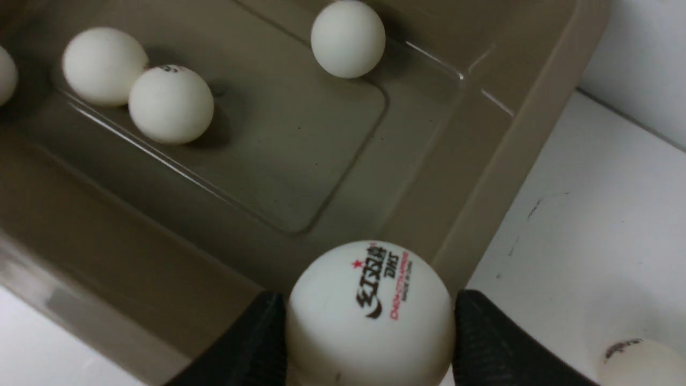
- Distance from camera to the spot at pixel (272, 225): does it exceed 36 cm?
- No
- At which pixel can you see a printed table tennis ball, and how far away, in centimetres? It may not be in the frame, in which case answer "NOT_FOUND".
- (369, 316), 10.0 cm
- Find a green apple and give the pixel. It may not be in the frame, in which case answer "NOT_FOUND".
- NOT_FOUND
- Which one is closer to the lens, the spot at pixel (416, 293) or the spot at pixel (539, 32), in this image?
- The spot at pixel (416, 293)
